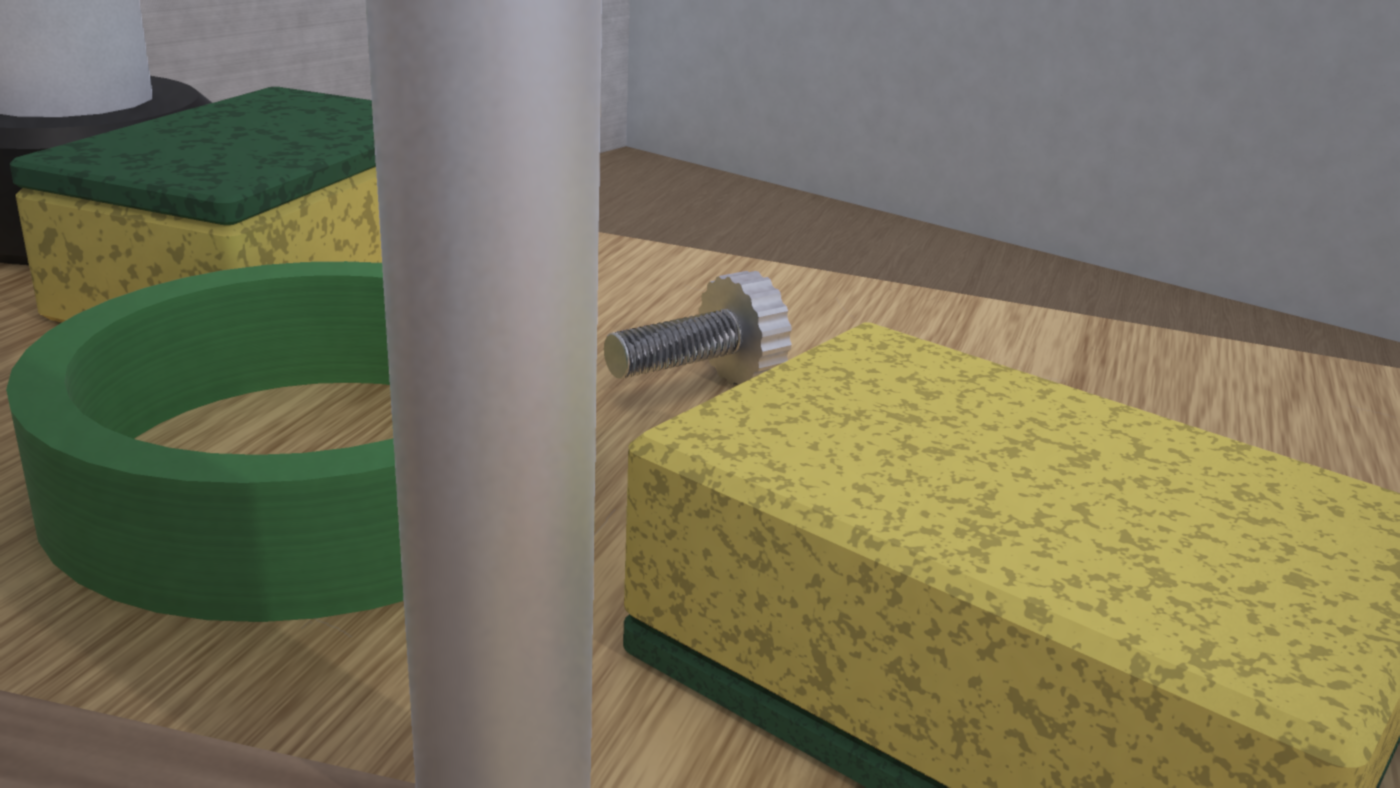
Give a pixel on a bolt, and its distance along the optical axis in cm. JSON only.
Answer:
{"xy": [719, 335], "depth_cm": 26.2}

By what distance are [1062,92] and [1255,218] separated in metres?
0.543

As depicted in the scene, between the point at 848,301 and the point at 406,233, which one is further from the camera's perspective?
the point at 848,301

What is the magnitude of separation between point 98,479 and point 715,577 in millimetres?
91

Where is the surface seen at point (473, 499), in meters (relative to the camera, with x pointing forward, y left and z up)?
(0.117, 0.021, -0.010)

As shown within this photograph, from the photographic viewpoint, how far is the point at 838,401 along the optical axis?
183 millimetres

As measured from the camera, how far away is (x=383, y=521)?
18.7 cm

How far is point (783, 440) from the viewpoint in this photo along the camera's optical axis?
0.562 feet

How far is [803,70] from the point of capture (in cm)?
347.9

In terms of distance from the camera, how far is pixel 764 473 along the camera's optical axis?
16.3 cm

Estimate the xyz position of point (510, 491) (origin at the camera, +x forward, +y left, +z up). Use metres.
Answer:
(0.117, 0.018, -0.009)

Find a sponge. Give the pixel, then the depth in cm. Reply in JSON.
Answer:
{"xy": [200, 196], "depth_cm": 25.4}

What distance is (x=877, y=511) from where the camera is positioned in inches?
6.11

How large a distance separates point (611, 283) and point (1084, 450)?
0.173m

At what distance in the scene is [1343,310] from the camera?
2.818 m

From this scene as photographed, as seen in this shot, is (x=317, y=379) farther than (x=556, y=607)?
Yes

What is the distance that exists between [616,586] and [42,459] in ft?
0.291

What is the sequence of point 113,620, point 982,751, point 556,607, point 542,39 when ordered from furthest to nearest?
point 113,620 → point 982,751 → point 556,607 → point 542,39

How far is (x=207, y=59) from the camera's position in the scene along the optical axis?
8.992 feet
